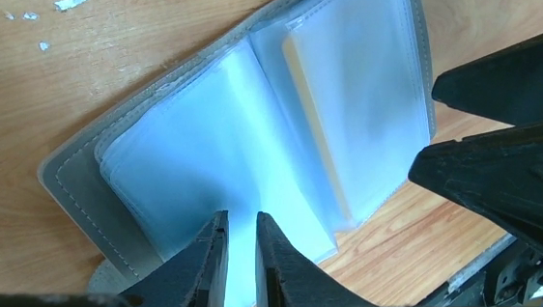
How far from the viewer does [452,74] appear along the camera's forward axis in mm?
175

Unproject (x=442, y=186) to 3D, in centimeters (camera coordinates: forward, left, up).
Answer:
(14.2, -5.6, -1.1)

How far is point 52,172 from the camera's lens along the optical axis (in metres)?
0.111

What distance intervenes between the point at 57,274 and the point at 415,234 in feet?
0.636

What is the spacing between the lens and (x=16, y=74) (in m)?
0.102

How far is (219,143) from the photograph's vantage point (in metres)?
0.136

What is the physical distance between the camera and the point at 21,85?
4.07 inches

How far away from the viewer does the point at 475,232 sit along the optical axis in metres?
0.293

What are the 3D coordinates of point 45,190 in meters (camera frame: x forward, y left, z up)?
(0.113, 0.064, -0.010)

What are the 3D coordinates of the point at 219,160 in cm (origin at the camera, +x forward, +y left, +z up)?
(13.7, 1.7, -0.2)

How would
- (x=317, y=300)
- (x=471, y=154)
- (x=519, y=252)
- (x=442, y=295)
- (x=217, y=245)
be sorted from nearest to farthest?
(x=317, y=300) < (x=217, y=245) < (x=471, y=154) < (x=442, y=295) < (x=519, y=252)

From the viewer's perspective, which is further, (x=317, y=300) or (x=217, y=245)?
(x=217, y=245)

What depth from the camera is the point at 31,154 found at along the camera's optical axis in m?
0.109

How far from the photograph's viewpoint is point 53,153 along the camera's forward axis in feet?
0.367

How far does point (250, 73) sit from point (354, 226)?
85mm

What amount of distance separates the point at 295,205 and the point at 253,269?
0.030 metres

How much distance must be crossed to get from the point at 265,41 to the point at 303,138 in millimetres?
39

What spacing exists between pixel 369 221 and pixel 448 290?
0.121 meters

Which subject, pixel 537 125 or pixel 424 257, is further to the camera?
pixel 424 257

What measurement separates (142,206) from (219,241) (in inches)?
1.14

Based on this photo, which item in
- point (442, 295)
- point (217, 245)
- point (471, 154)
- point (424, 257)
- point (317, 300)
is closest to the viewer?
point (317, 300)

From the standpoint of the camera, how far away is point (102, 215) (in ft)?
0.398

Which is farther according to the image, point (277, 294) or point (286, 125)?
point (286, 125)
